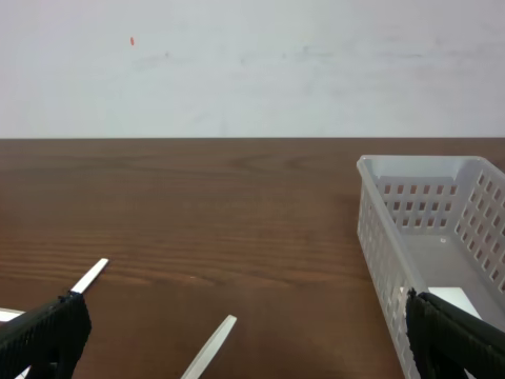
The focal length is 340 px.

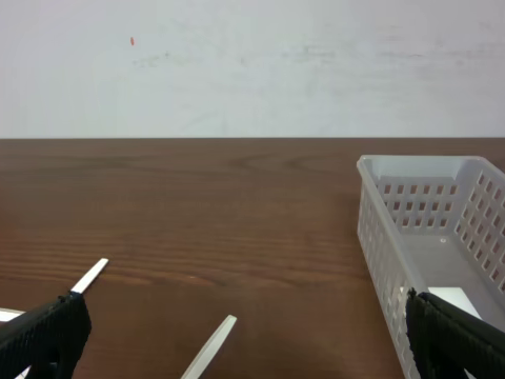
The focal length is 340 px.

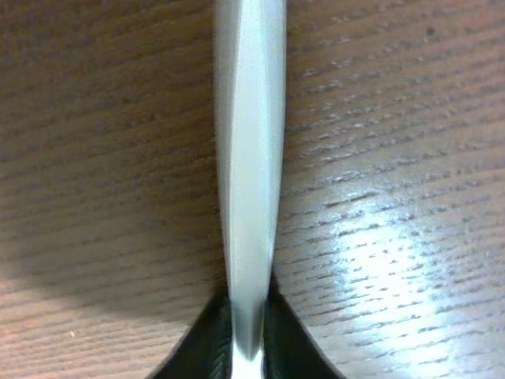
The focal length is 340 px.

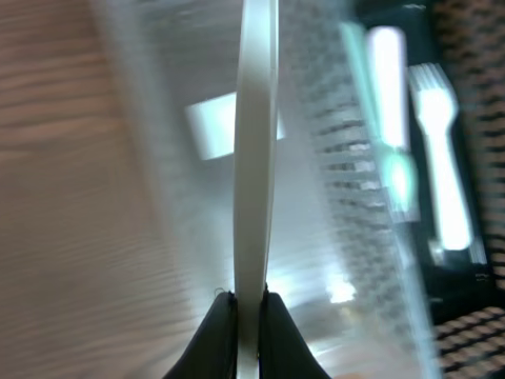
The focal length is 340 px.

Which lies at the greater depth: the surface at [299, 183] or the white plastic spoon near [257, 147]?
The surface at [299, 183]
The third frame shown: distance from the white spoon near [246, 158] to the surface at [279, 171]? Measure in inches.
0.3 in
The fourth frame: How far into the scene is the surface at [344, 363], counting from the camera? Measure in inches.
11.9 in
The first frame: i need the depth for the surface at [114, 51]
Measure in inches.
21.9 in
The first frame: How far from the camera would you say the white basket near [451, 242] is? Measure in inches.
14.7 in
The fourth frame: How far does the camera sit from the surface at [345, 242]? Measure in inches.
10.8 in
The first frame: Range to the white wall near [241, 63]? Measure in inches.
21.9 in
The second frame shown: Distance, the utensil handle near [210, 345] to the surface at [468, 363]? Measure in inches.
9.1 in
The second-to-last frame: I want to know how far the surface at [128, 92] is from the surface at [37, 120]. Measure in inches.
0.9 in
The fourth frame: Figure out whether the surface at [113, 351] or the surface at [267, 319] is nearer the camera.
The surface at [267, 319]
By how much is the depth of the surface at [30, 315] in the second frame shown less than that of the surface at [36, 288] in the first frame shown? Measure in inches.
9.7 in
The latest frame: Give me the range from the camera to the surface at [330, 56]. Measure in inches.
8.1 in
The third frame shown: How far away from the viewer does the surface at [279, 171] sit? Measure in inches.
3.2 in
